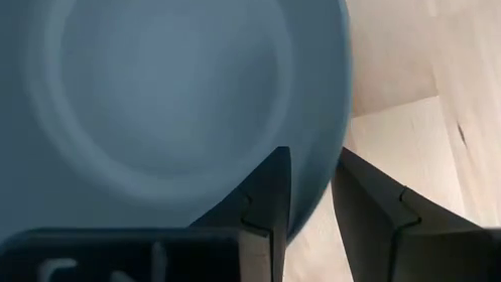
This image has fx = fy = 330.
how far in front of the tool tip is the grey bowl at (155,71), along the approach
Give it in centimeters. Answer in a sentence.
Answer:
For the fingertips to be even with the grey bowl at (155,71), the arm must advance 4.8 centimetres.
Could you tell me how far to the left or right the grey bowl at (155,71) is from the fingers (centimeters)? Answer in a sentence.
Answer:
With respect to the gripper tips, the lateral displacement of the grey bowl at (155,71) is 6.9 centimetres left.
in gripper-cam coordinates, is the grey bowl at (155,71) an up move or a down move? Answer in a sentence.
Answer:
In image space, the end effector points at the grey bowl at (155,71) after moving up.
